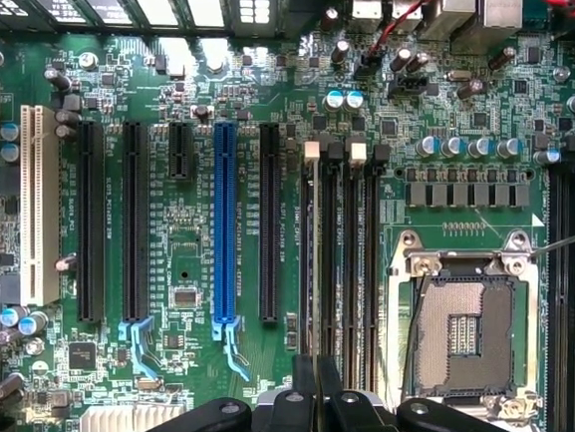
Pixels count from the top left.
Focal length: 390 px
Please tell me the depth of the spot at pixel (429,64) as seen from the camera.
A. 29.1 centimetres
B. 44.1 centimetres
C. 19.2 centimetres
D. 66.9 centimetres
C.
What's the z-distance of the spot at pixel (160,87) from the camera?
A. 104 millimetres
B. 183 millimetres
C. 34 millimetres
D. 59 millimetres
B.
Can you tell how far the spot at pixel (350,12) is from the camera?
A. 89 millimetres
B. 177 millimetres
B.
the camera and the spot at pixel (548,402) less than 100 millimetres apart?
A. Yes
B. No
B.
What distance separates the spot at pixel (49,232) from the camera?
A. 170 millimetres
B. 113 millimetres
A.
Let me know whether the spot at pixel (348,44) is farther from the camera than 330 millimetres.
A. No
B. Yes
A.
